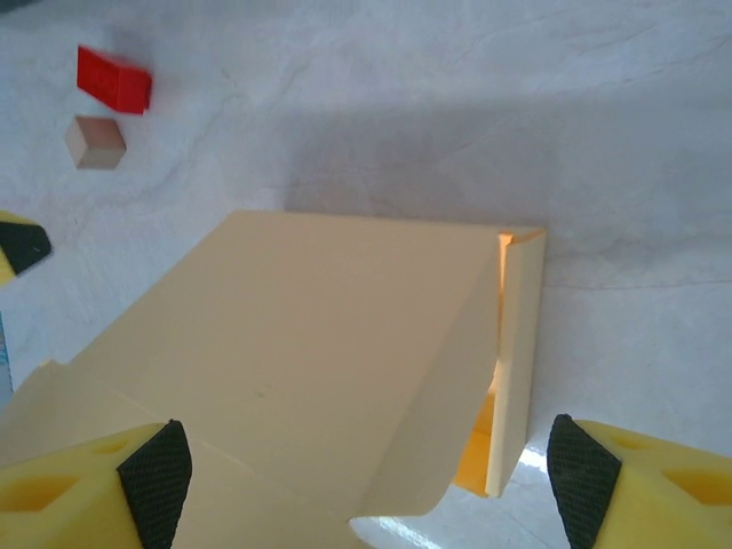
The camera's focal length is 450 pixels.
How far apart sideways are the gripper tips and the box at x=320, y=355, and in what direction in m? left by 0.014
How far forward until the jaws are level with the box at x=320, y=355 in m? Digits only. 0.050
